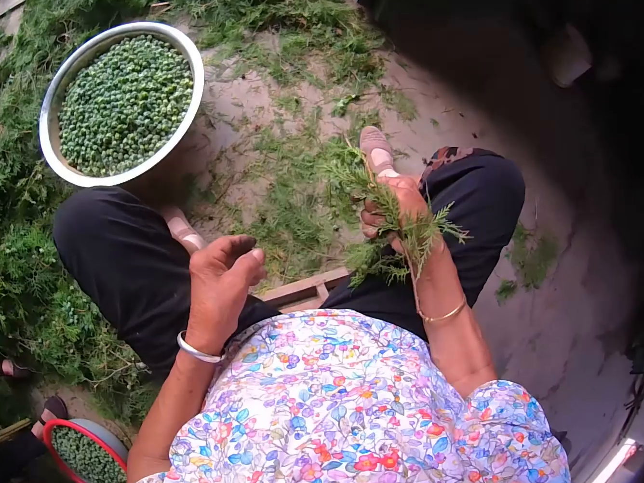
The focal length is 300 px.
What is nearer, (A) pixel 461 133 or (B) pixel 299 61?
(B) pixel 299 61

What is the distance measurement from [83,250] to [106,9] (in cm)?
102.6

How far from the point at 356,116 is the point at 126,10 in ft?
2.744

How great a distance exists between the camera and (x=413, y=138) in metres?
0.818

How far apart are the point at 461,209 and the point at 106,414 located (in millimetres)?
1052

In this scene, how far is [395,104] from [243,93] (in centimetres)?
44.5

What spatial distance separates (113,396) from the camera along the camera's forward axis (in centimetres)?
60.2

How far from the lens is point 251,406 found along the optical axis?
0.222 m

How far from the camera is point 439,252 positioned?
32.8cm

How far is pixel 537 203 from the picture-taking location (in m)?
0.884

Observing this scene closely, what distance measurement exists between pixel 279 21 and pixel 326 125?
36.5 centimetres

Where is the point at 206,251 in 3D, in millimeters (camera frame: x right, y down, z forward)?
(-117, 12, 287)

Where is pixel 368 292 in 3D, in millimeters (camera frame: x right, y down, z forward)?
(69, 74, 429)

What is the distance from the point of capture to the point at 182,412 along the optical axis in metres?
0.255

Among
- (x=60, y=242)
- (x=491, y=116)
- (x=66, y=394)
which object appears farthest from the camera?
(x=491, y=116)

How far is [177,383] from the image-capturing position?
10.18 inches

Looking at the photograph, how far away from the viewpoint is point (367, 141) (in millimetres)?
732

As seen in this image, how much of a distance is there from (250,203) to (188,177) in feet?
0.603

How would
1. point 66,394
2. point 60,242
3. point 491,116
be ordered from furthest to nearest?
point 491,116 > point 66,394 > point 60,242

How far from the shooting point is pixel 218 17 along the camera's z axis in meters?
0.643

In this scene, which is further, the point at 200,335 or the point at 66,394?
the point at 66,394

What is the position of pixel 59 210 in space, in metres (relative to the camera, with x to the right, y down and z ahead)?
(-0.305, -0.029, 0.247)
